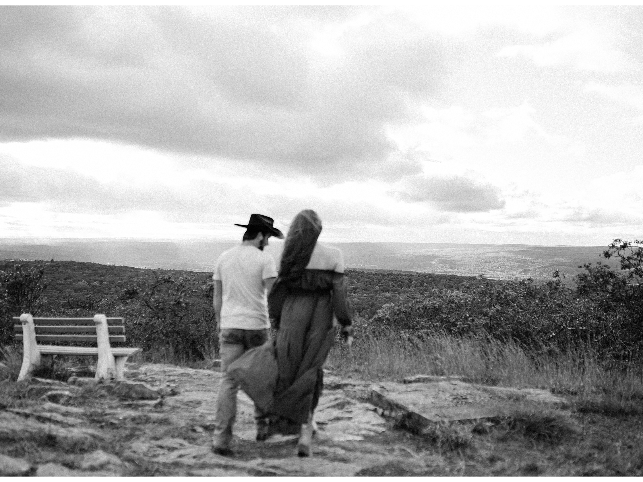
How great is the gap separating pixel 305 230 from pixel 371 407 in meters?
2.55

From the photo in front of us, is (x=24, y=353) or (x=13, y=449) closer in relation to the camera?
(x=13, y=449)

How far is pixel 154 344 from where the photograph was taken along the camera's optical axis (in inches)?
473

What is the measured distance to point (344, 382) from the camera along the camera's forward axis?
6858 mm

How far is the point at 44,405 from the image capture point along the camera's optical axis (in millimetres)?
5292

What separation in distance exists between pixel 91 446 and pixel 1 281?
36.9 ft

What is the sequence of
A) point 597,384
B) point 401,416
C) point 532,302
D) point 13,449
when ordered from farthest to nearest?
point 532,302
point 597,384
point 401,416
point 13,449

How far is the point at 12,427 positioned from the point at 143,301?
7.98 m

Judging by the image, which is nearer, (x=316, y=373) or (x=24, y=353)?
(x=316, y=373)

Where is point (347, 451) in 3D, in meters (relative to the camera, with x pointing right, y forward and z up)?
(0.22, 4.55, -1.80)

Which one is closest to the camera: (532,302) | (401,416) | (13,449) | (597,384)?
(13,449)

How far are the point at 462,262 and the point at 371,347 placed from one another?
3298 centimetres

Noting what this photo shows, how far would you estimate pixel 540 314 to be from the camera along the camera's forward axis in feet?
37.3

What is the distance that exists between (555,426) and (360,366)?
3480mm

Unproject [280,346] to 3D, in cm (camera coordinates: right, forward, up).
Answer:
(-32, 425, -84)

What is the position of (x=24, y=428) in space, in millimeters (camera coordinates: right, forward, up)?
(-2411, 4395, -1529)

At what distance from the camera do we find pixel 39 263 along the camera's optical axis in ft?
83.0

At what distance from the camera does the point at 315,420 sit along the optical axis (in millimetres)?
5358

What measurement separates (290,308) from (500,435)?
7.53ft

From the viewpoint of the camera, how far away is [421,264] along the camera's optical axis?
45922 mm

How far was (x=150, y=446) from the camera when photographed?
4.54 meters

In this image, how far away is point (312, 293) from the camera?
4272 millimetres

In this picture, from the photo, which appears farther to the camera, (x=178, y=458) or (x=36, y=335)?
(x=36, y=335)
